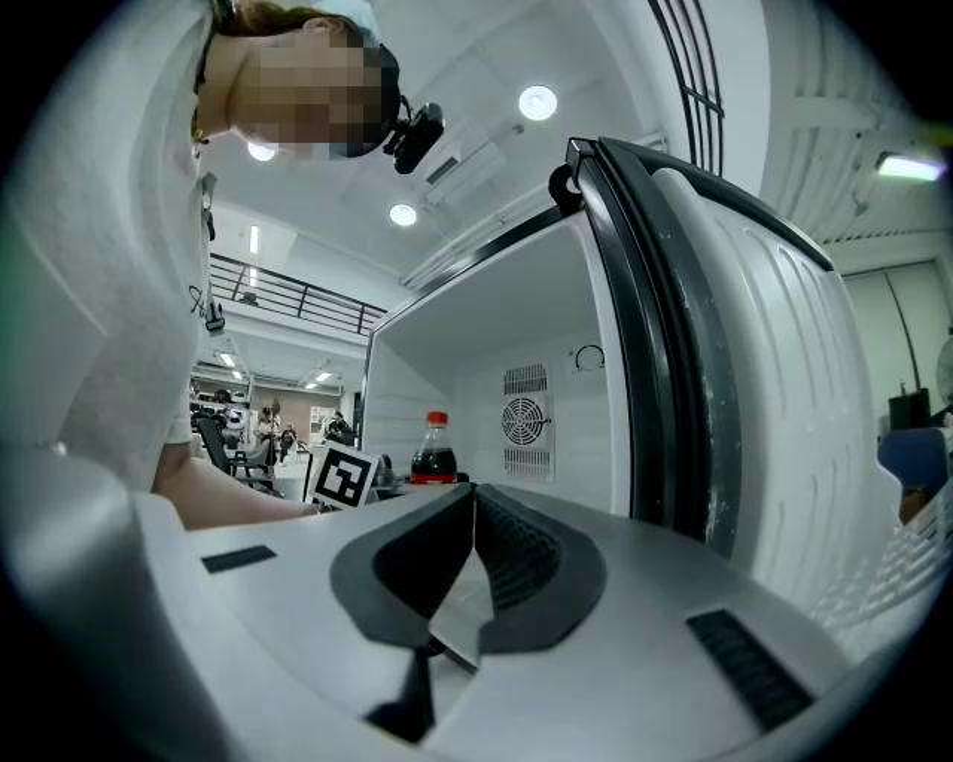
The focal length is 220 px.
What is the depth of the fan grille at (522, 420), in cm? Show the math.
Actual size ≈ 8.2 cm
Endpoints: (510, 402), (535, 440)
Apparent size = √((535 - 510)² + (440 - 402)²) = 45 px
Distance = focal length × actual size / apparent size = 220 × 8.2 / 45 = 40.1 cm
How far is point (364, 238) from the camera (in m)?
4.019
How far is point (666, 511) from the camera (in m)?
0.064
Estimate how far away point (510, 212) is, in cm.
346.5
